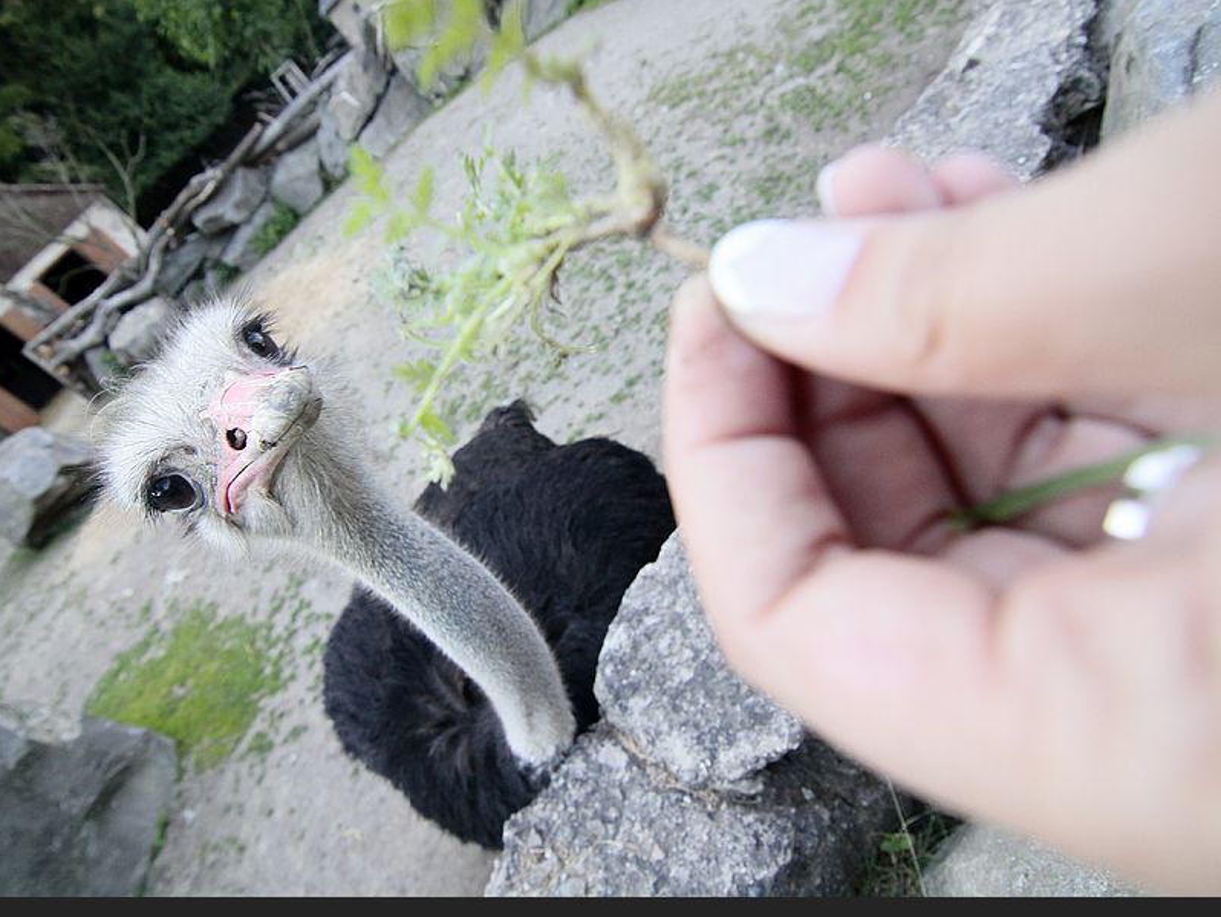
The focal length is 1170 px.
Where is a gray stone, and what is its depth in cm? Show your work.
Location: (692, 828)
Edge pixels: (505, 835), (888, 822)
Size in the image = sqrt((888 - 505)**2 + (835 - 822)**2) = 383 px
True size ~ 40.3 cm
Distance = focal length * true size / size in the image = 1170 * 40.3 / 383 = 123.1 cm
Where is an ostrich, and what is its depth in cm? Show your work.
Location: (427, 571)
Edge pixels: (152, 365), (597, 709)
Size in the image = sqrt((597 - 152)**2 + (709 - 365)**2) = 562 px
True size ~ 64.6 cm
Distance = focal length * true size / size in the image = 1170 * 64.6 / 562 = 134.5 cm
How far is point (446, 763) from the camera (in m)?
1.502
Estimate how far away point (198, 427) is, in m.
1.201
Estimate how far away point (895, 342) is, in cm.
66.0
